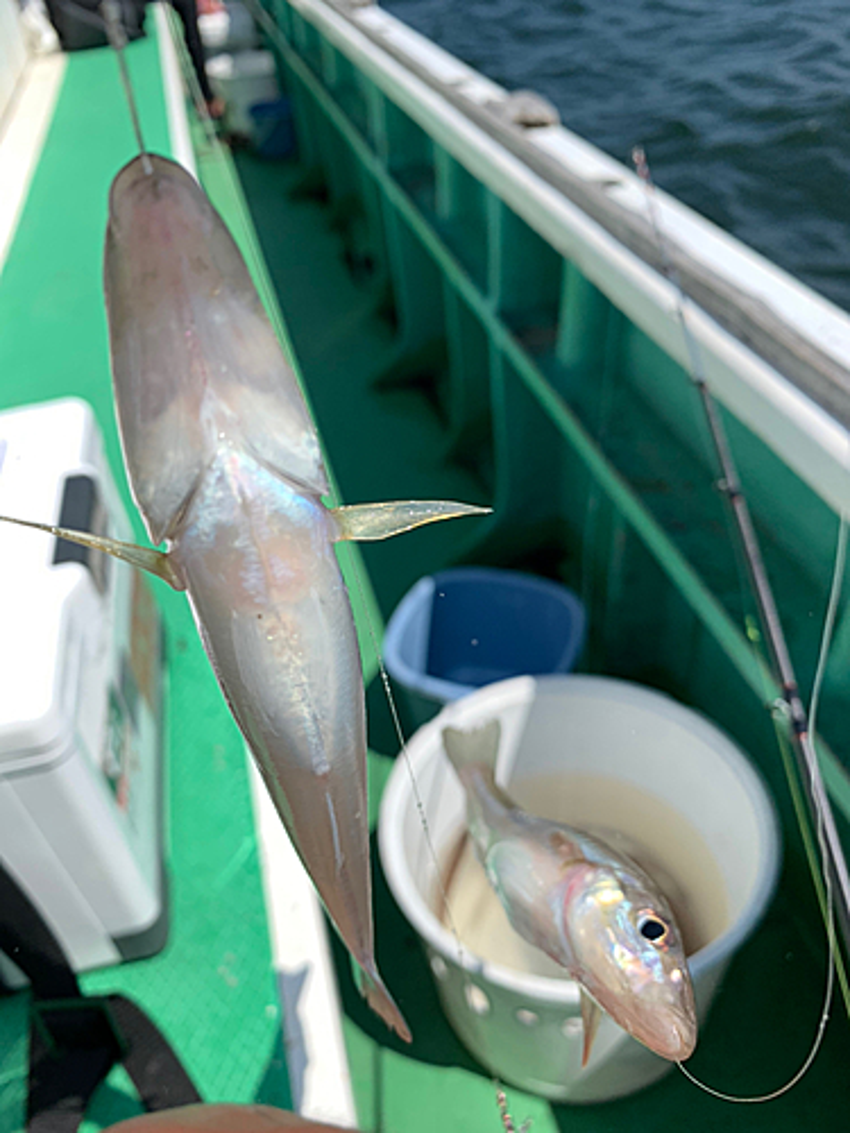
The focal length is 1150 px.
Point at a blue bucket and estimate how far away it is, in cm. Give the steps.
Pixel: (479, 633)
Opposite edges: (384, 656), (583, 610)
Size in pixels = sqrt((583 - 384)^2 + (656 - 610)^2) = 204 px
True size: about 18.7 cm
Depth = focal length * true size / size in pixels = 1150 * 18.7 / 204 = 105.4 cm
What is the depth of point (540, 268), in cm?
105.8
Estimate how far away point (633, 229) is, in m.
0.811
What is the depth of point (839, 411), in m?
0.614
